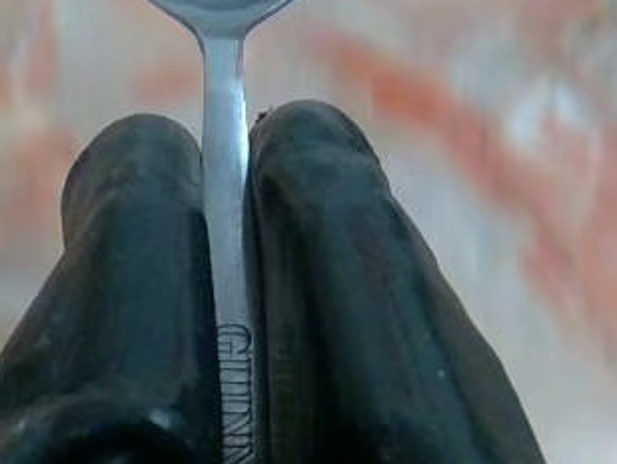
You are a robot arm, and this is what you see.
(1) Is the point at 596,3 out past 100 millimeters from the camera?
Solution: yes
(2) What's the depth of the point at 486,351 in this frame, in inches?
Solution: 2.7 inches
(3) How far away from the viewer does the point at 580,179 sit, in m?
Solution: 0.208 meters
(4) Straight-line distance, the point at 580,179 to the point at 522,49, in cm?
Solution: 6.1 centimeters
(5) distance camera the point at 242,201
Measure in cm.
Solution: 9.3 centimeters
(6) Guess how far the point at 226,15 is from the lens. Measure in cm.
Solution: 11.2 centimeters
